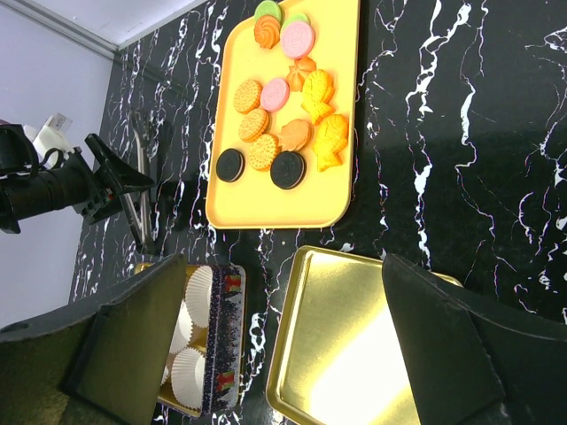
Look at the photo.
Is the orange tray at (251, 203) positioned less than 10 centimetres from the arm's fingertips? Yes or no?
No.
If you want to line up with the orange cookie at (264, 150), is it a left or a right move? Reply in plain English.
I'd say left.
How much more forward travel do the fingers need to be level with the black cookie at (288, 167)? Round it. Reply in plain English.
Roughly 22 centimetres.
How much distance separates the camera from the orange cookie at (264, 150)? Round it. Reply in plain English.
Maybe 43 centimetres.
